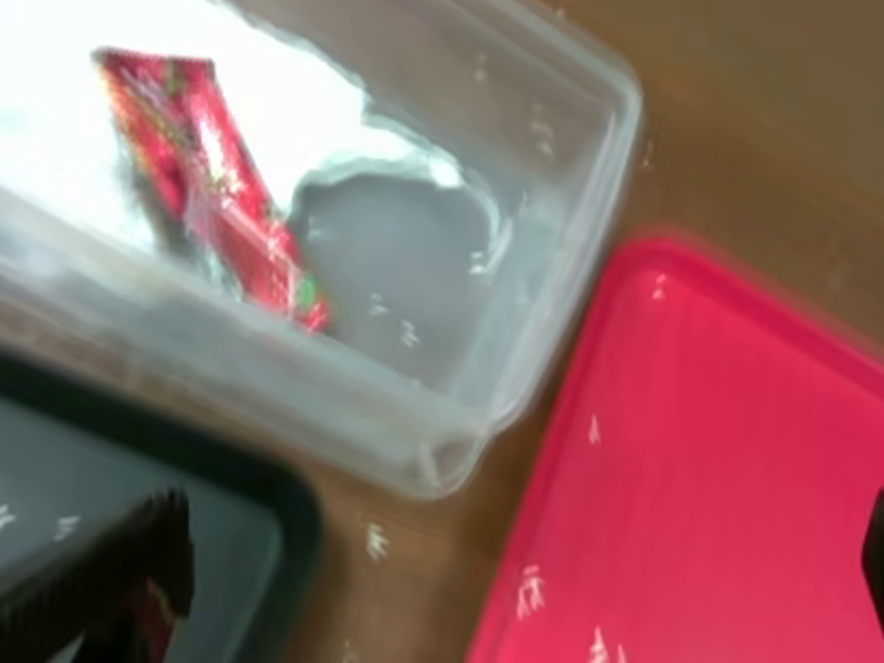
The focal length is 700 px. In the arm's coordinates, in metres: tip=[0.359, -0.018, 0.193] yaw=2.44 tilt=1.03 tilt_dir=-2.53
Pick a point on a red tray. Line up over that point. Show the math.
Red tray: at (734, 434)
Where the gripper would land: (309, 618)
Error right in the image ≈ 0.207 m
Error up in the image ≈ 0.096 m
Image right, in the arm's axes = (cos(yaw), sin(yaw)) = (cos(2.44), sin(2.44)) = (-0.764, 0.645)
Image up, in the arm's axes = (-sin(yaw), cos(yaw)) = (-0.645, -0.764)
Move = error right × image right + error up × image up = 0.207 × (-0.764, 0.645) + 0.096 × (-0.645, -0.764) = (-0.220, 0.060) m
Goal = tip + move = (0.359, -0.018) + (-0.220, 0.060) = (0.139, 0.042) m
Length of the move = √((-0.220)² + 0.060²) = 0.228 m
Lined up already (within 0.02 m)? 0.228 ≥ 0.02, so no
